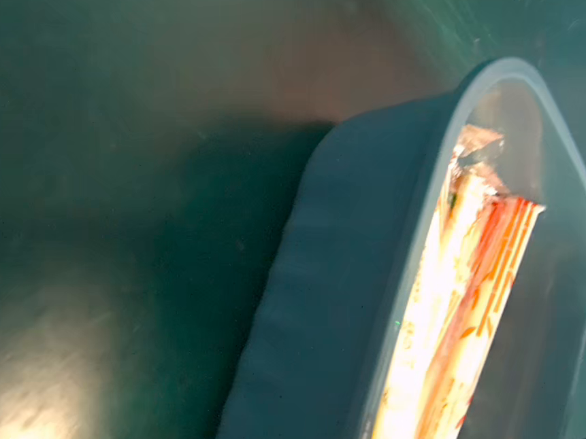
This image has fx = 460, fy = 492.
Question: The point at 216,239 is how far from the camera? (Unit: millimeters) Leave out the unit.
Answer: 146

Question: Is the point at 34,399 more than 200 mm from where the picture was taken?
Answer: no

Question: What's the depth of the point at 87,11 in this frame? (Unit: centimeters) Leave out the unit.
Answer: 11.4

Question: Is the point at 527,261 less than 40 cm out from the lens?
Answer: yes

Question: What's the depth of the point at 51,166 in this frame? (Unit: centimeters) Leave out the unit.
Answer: 11.2

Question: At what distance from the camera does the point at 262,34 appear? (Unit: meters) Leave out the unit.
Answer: 0.147

